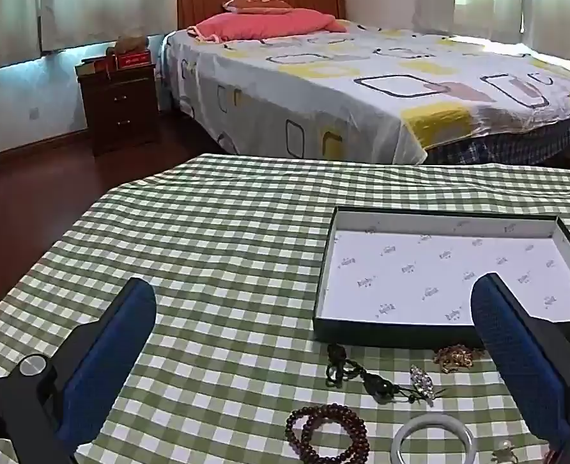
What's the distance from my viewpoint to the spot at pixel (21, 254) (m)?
Approx. 1.339 meters.

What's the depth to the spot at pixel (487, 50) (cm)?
Approx. 170.2 centimeters.

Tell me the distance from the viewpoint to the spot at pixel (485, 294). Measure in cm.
Approx. 10.0 centimeters.

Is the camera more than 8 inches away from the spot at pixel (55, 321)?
Yes.

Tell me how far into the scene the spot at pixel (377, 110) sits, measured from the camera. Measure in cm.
Approx. 79.8 centimeters.

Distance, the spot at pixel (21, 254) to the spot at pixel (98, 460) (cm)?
Approx. 141.3 centimeters.

